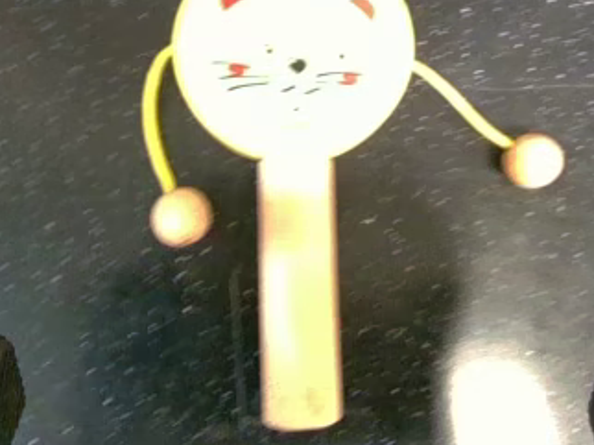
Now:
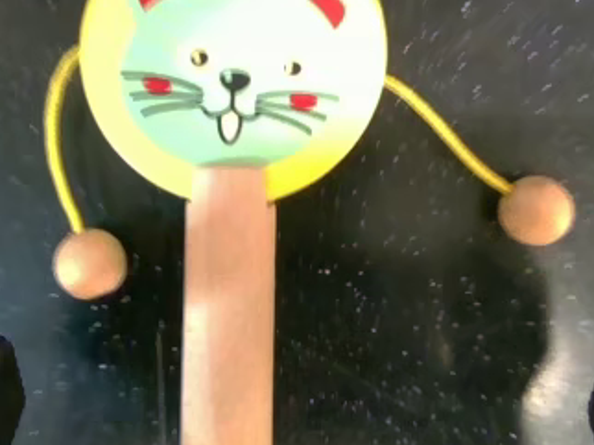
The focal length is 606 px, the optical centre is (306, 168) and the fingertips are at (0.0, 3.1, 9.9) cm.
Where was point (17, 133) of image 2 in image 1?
[117, 118]
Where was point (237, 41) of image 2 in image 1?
[297, 35]
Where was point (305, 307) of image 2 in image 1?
[352, 253]
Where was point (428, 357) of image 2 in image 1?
[454, 289]
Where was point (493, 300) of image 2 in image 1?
[503, 239]
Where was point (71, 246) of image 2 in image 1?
[164, 204]
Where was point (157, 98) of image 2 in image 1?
[239, 80]
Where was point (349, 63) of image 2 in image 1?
[384, 50]
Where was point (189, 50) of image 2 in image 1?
[259, 45]
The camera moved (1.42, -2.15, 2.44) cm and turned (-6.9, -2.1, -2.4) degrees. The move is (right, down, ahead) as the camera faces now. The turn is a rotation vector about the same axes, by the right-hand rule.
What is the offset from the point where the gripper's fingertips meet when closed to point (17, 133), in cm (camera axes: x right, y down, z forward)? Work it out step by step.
In image 1: (117, 118)
Lens distortion: small
With the camera's turn undone = (117, 118) rotated by (6.9, 2.1, 2.4) degrees = (142, 37)
Disparity in x = 142 − 17 = 125 px
Pixels from centre = 142 − 306 = -164 px
Depth = (focal length × move right − pixels from centre × move ahead) ÷ disparity = (606 × 1.42 − (-164) × 2.44) ÷ 125 = (860.52 − (-400.16)) ÷ 125 = 1260.68 ÷ 125 = 10.1 cm
Right of the camera = (x − centre x) × depth ÷ focal length = (17 − 306) × 10.1 ÷ 606 = -4.8 cm
Down from the camera = (y − centre y) × depth ÷ focal length = (133 − 168) × 10.1 ÷ 606 = -0.6 cm
From the fingertips = (right, down, depth) − fingertips = (-4.8, -0.6, 10.1) − (0.0, 3.1, 9.9) = (-4.8, -3.7, 0.2) cm
Between the fingers? no
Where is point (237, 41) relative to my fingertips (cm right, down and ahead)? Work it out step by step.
In image 1: (297, 35)
Lens distortion: small
With the camera's turn undone = (297, 35) rotated by (6.9, 2.1, 2.4) degrees = (327, -44)
Disparity in x = 327 − 237 = 90 px
Pixels from centre = 327 − 306 = 21 px
Depth = (focal length × move right − pixels from centre × move ahead) ÷ disparity = (606 × 1.42 − 21 × 2.44) ÷ 90 = (860.52 − 51.24) ÷ 90 = 809.28 ÷ 90 = 9.0 cm
Right of the camera = (x − centre x) × depth ÷ focal length = (237 − 306) × 9.0 ÷ 606 = -1.0 cm
Down from the camera = (y − centre y) × depth ÷ focal length = (41 − 168) × 9.0 ÷ 606 = -1.9 cm
From the fingertips = (right, down, depth) − fingertips = (-1.0, -1.9, 9.0) − (0.0, 3.1, 9.9) = (-1.0, -5.0, -0.9) cm
Between the fingers? no
